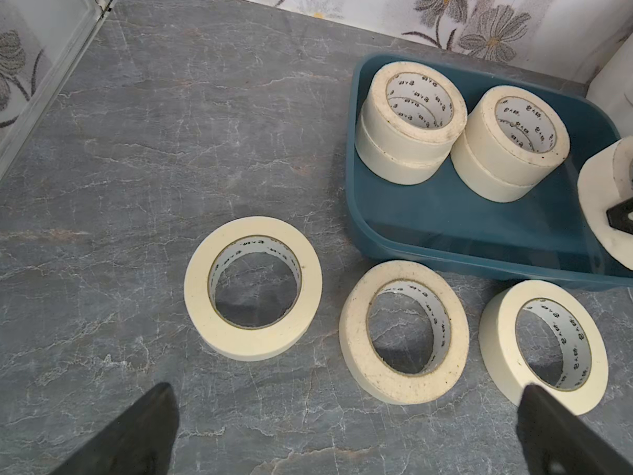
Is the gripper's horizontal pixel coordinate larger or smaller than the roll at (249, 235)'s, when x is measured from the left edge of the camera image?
Larger.

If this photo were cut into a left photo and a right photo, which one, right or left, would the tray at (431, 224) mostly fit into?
Right.

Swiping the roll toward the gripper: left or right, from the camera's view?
Right.

